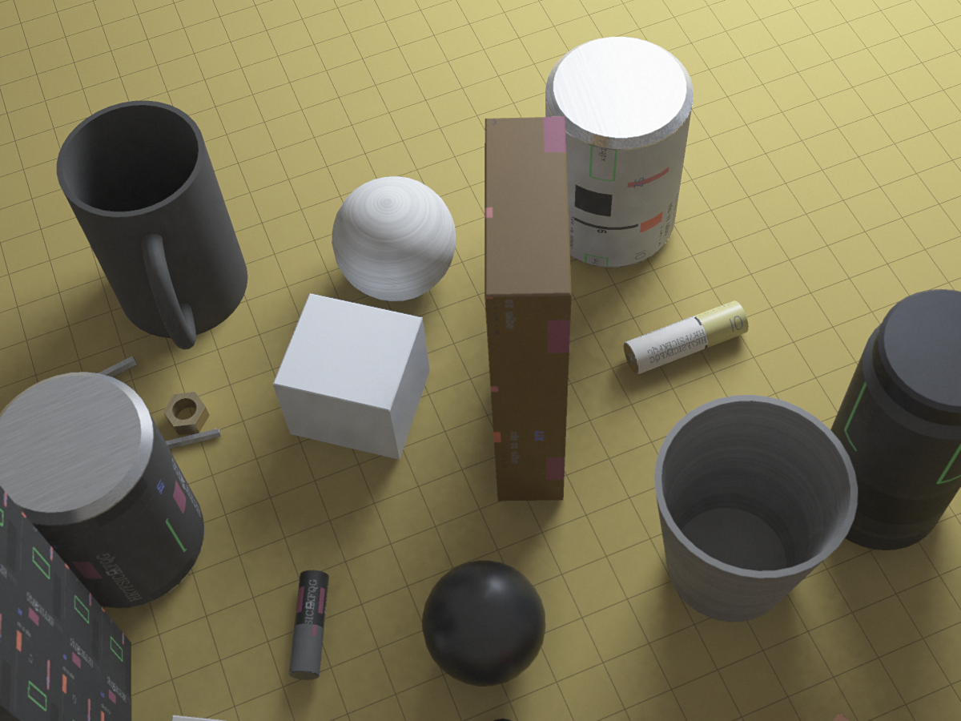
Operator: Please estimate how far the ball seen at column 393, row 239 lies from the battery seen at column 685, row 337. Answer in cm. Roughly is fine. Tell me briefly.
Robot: Somewhere around 16 cm.
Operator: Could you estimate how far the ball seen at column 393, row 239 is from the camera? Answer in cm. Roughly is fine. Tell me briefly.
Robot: Close to 68 cm.
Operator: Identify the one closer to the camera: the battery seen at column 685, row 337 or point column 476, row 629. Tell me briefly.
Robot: Point column 476, row 629 is closer.
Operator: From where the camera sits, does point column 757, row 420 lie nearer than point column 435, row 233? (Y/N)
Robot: Y.
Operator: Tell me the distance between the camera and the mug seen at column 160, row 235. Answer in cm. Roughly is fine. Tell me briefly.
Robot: Roughly 64 cm.
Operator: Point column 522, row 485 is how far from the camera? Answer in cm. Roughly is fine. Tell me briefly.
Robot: Roughly 65 cm.
